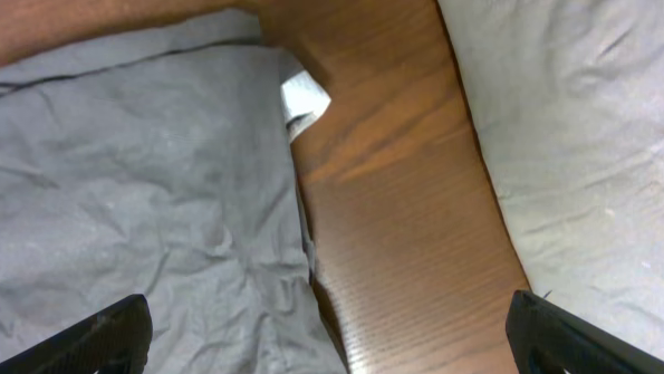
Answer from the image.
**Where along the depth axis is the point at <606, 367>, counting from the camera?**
6.3 cm

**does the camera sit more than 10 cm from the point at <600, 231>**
yes

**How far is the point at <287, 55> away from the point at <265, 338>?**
20.4 cm

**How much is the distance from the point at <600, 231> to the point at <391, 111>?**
16.8 cm

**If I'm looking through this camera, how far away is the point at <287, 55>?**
24.0 cm

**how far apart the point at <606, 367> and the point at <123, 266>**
27.9 cm

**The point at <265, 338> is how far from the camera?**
26.9 cm

